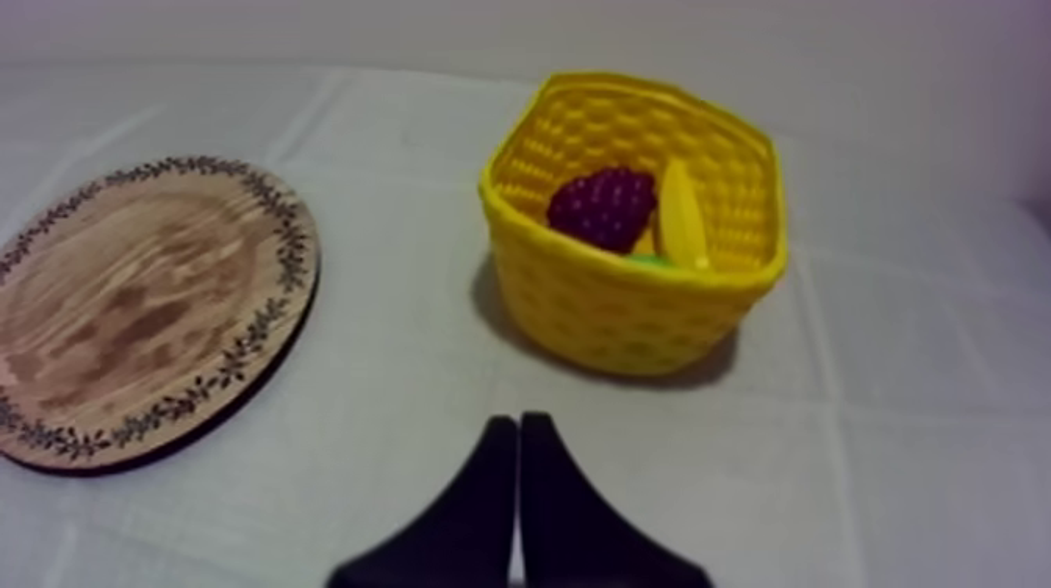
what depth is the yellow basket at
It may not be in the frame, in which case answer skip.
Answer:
~31.1 cm
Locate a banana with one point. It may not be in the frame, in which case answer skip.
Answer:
(x=685, y=211)
